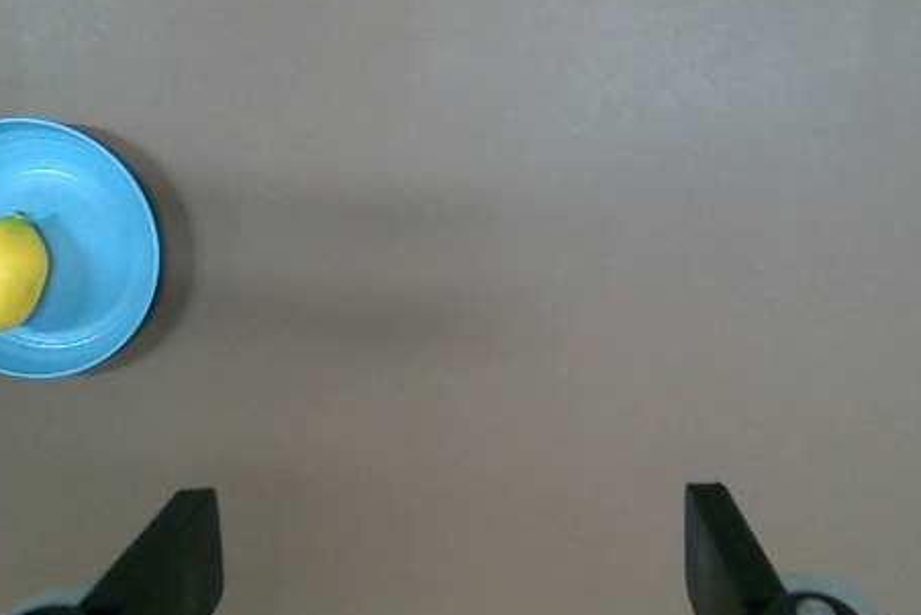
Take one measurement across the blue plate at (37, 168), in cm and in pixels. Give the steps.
Real size ≈ 19.6 cm
Edges: (29, 119), (29, 376)
Apparent size = 376 − 119 = 257 px
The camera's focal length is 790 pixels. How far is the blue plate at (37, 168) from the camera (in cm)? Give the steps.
Distance from the camera = focal length × real size ÷ apparent size = 790 × 19.6 ÷ 257 = 60.2 cm
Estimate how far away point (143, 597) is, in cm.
11.7
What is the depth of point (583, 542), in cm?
62.5
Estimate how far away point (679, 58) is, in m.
0.58
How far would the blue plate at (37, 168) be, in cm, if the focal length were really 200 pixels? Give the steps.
Distance from the camera = focal length × real size ÷ apparent size = 200 × 19.6 ÷ 257 = 15.3 cm
